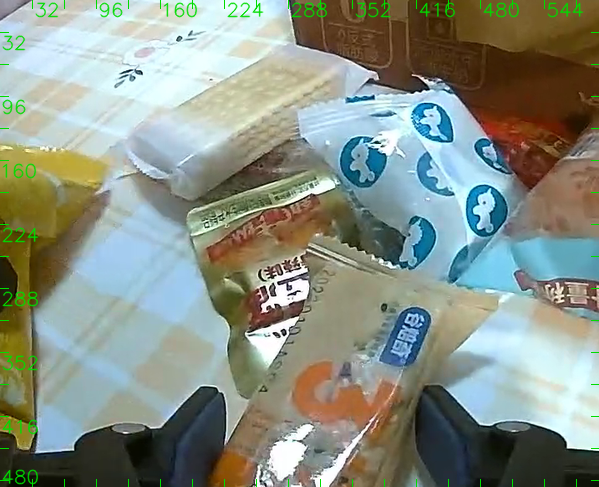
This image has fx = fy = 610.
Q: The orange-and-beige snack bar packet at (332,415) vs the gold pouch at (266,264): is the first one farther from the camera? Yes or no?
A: No
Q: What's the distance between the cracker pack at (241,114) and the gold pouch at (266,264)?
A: Looks like 7.6 cm.
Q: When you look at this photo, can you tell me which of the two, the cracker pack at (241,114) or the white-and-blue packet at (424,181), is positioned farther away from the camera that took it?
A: The cracker pack is further away.
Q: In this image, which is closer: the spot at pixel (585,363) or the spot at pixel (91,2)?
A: Looks like the spot at pixel (585,363).
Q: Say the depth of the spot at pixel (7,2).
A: About 51.6 cm from the camera.
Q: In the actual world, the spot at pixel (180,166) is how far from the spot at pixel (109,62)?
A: It's about 16.7 cm.
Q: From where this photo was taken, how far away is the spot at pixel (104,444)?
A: The spot at pixel (104,444) sits about 9.0 cm away.
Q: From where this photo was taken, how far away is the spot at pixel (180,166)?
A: I'd say 23.7 cm.
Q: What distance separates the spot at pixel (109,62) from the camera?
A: 36.3 cm from the camera.
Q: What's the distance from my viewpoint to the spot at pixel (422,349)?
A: Depth: 14.2 cm.
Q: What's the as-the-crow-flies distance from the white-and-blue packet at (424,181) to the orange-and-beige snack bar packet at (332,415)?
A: roughly 8.5 cm
